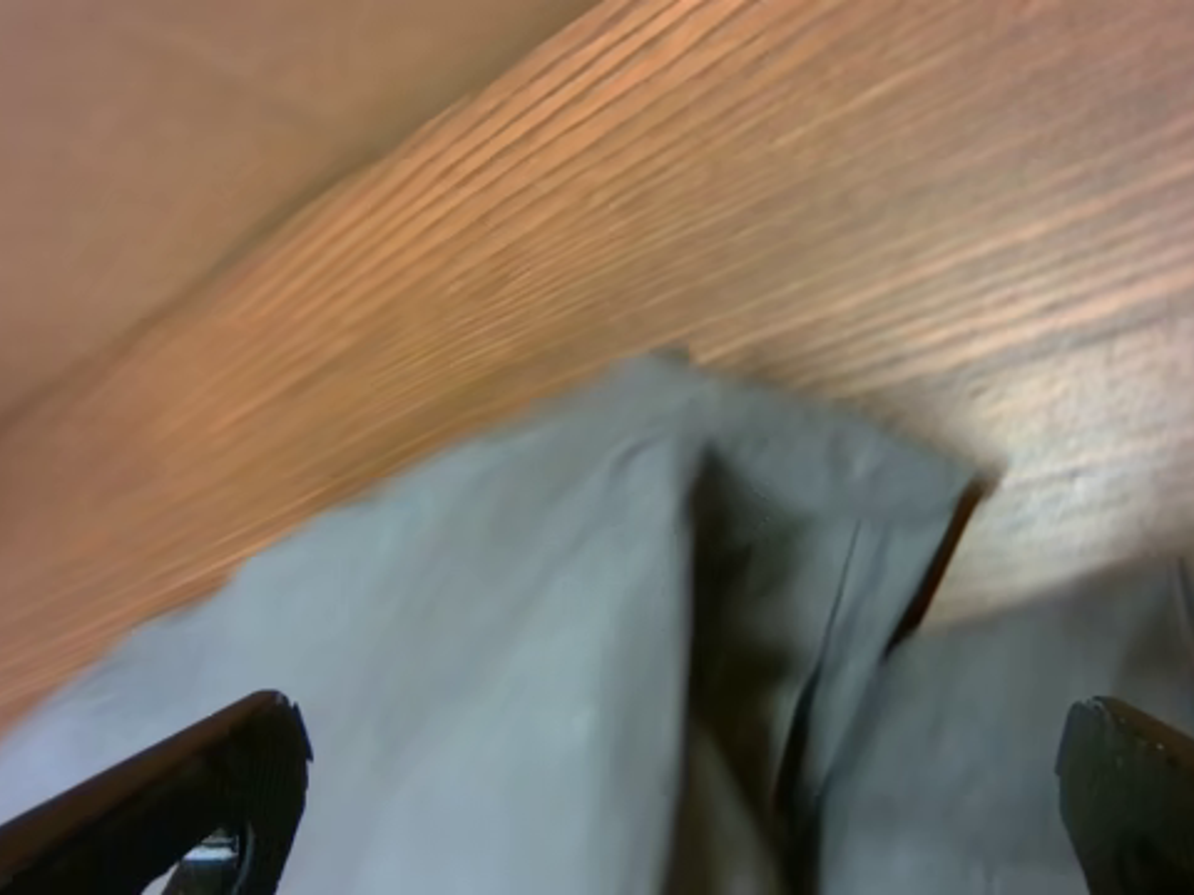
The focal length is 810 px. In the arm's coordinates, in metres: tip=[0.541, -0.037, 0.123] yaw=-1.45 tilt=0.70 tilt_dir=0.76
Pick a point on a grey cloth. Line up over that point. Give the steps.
Grey cloth: pixel (643, 771)
Going straight down, the gripper lands at: (890, 641)
Error right in the image ≈ -0.035 m
Error up in the image ≈ -0.020 m
Image right, in the arm's axes = (cos(yaw), sin(yaw)) = (cos(-1.45), sin(-1.45)) = (0.121, -0.993)
Image up, in the arm's axes = (-sin(yaw), cos(yaw)) = (0.993, 0.121)
Move = error right * image right + error up * image up = -0.035 * (0.121, -0.993) + (-0.020) * (0.993, 0.121) = (-0.024, 0.032) m
Goal = tip + move = (0.541, -0.037) + (-0.024, 0.032) = (0.517, -0.005) m
Distance to move = sqrt((-0.024)^2 + 0.032^2) = 0.040 m
Lined up to begin with (within 0.02 m)? 0.040 >= 0.02, so no
